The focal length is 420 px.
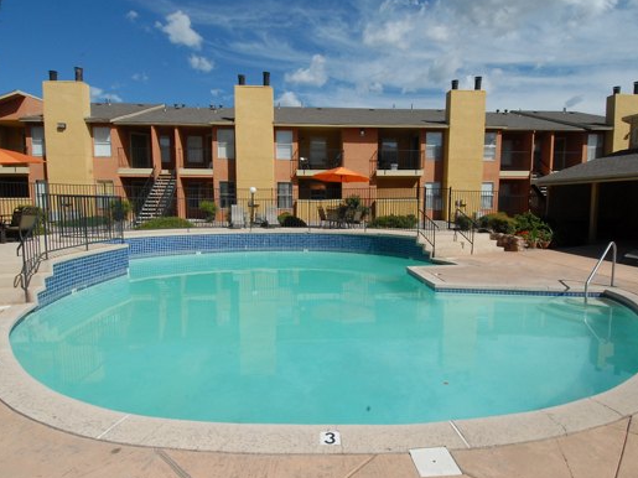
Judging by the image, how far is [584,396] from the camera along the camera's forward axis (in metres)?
4.69

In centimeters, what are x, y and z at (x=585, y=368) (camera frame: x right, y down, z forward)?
(352, 171, 549)

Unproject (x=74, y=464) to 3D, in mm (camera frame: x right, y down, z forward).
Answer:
(-1625, 1504, 2811)

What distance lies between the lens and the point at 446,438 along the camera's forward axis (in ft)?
10.1

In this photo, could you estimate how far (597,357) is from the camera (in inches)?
230

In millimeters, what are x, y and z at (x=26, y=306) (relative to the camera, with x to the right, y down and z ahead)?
(-4833, 1112, 6979)

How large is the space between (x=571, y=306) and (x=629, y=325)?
1.17 metres

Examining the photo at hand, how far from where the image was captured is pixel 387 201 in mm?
20996

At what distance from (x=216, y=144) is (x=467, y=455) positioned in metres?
21.5

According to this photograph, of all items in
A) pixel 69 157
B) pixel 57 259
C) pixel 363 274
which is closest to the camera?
pixel 57 259

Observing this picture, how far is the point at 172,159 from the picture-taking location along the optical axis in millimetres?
23784

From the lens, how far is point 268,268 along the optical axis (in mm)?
12830

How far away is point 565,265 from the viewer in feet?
37.2

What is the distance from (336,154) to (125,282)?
51.0 feet

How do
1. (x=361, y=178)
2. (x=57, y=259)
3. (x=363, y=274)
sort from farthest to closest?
(x=361, y=178), (x=363, y=274), (x=57, y=259)

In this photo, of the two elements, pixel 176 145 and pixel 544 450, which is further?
pixel 176 145

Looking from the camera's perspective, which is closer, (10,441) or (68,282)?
(10,441)

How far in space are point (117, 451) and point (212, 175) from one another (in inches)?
808

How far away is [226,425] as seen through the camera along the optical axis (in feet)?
10.8

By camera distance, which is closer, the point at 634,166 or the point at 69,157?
the point at 634,166

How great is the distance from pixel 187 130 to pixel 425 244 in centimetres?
1605

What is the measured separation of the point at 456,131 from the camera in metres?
22.2

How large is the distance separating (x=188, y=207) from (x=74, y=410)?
67.1ft
